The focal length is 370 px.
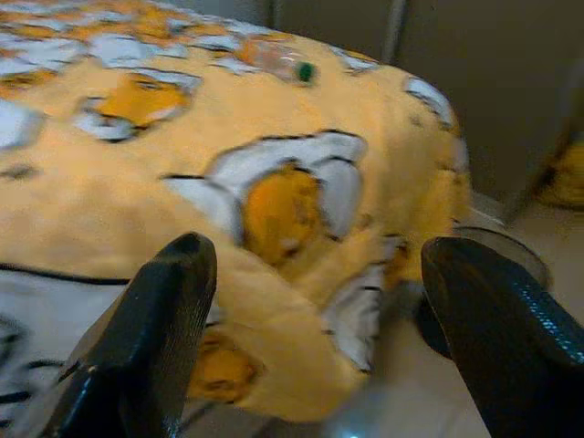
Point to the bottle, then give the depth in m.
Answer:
[278, 60], 0.607 m

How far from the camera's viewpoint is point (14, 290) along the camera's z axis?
0.28m

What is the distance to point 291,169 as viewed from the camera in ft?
1.49

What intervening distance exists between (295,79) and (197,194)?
0.30m

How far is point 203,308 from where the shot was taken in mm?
97

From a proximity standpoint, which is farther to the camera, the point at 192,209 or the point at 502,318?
the point at 192,209

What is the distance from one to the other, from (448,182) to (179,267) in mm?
708

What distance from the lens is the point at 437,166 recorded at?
68.7 centimetres

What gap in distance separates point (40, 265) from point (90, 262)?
0.03 metres

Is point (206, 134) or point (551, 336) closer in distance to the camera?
point (551, 336)

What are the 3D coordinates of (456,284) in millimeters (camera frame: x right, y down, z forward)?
(38, 16, 85)

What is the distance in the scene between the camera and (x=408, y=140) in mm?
598

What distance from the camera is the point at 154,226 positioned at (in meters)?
0.32

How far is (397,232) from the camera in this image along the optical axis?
669 mm

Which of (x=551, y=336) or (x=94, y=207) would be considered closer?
(x=551, y=336)

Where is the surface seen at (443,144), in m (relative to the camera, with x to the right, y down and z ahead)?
(0.280, -0.131, 0.678)

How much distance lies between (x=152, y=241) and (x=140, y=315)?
27.4 cm

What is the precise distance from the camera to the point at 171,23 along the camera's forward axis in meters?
0.91
